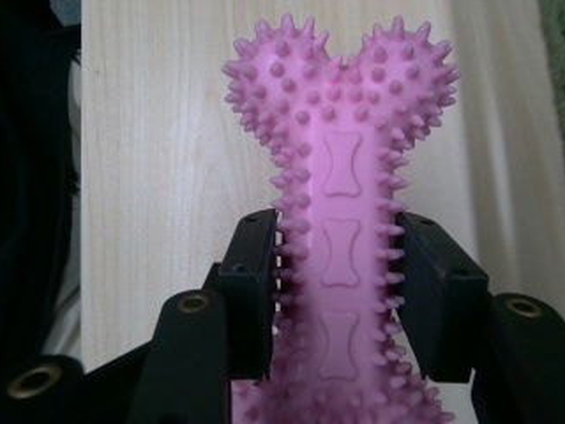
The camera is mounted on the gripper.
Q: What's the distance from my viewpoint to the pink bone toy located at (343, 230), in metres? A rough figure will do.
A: 0.07 m
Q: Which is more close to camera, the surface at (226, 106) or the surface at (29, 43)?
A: the surface at (226, 106)
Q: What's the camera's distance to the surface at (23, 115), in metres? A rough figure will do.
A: 0.29 m
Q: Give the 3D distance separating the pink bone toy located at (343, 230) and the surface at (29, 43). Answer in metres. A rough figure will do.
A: 0.34 m
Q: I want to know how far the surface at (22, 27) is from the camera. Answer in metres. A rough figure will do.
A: 0.32 m
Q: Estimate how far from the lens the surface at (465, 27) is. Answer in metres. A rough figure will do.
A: 0.19 m
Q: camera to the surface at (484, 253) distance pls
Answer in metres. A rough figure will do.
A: 0.17 m
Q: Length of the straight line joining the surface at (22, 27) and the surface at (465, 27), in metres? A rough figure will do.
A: 0.33 m
